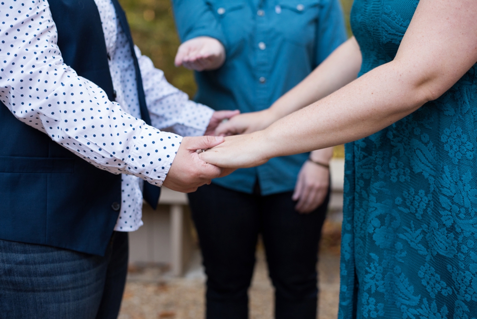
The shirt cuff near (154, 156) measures 9.0 centimetres across.
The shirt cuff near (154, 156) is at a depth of 110.9 centimetres.
